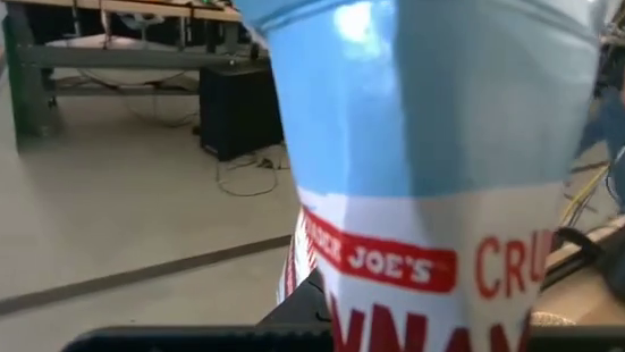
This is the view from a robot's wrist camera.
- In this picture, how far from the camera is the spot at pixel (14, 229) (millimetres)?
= 1572
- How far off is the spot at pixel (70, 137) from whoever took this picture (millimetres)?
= 2273
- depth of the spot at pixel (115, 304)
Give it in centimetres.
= 132.0
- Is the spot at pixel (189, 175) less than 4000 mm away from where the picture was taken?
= Yes
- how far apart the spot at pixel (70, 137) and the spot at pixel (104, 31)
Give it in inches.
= 26.3
